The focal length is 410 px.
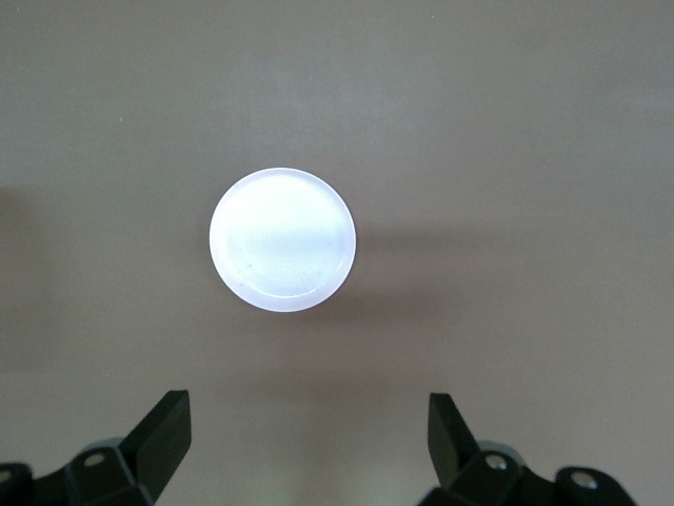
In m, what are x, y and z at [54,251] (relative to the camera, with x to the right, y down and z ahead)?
(-0.379, -0.004, 0.536)

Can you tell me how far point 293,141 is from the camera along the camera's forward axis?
509 mm

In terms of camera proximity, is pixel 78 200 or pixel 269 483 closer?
pixel 78 200

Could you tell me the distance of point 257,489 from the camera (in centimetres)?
60.7

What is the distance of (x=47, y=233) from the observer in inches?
20.93

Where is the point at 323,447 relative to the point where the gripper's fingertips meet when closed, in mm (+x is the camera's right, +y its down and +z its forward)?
(-12, 222, 429)

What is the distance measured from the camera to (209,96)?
0.498 m

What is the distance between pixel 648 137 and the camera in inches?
19.97

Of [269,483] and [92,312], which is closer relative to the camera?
[92,312]

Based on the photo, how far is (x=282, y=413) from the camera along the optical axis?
0.583 meters

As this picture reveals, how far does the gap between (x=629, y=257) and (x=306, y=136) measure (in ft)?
1.486

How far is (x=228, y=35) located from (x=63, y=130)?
23.8cm

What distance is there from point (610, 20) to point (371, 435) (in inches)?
24.29

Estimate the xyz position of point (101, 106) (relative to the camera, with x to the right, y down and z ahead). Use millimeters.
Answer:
(-295, -183, 500)

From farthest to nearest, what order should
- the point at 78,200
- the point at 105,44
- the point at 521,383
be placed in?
the point at 521,383 > the point at 78,200 > the point at 105,44

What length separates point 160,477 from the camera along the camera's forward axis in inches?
4.96

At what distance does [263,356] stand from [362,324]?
145 millimetres

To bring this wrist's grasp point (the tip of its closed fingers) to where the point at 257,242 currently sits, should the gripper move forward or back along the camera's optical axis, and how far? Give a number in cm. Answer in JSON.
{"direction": "forward", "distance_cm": 36.9}

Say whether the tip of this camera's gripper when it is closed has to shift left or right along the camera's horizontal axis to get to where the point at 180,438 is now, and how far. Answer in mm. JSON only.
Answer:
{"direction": "left", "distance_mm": 46}

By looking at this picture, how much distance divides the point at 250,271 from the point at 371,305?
0.168m

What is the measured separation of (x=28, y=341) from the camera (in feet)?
1.841

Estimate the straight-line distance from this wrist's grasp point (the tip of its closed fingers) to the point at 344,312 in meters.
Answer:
0.390

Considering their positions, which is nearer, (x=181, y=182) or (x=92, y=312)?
(x=181, y=182)

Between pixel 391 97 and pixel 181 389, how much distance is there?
48.6cm

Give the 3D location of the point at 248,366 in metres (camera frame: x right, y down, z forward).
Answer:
(-0.128, 0.156, 0.569)

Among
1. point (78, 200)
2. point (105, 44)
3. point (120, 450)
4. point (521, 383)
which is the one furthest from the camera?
point (521, 383)

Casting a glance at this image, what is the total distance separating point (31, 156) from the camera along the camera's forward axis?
1.680 feet
